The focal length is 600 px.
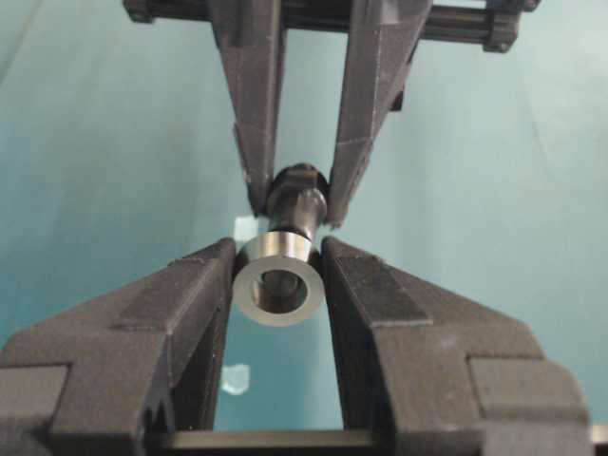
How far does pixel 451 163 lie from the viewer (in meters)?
0.390

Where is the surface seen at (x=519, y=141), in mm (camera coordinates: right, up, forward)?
(156, 57, 416)

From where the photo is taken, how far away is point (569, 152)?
0.419 m

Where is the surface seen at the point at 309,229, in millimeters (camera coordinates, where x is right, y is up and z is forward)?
(4, -1, 148)

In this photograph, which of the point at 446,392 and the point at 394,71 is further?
the point at 394,71

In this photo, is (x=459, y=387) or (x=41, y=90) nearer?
(x=459, y=387)

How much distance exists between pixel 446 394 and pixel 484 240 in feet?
0.992

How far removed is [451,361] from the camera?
7.5 cm

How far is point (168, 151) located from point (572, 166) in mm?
269

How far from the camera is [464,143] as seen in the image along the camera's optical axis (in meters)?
0.404

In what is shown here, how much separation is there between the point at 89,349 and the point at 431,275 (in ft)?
0.906

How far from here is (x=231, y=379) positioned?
283 mm

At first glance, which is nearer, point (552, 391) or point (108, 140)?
point (552, 391)

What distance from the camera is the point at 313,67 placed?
16.73 inches

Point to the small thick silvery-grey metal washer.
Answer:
[277, 283]

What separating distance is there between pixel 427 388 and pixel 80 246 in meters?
0.268

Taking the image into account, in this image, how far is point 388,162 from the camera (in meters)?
0.381

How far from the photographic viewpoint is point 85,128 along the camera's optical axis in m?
0.356
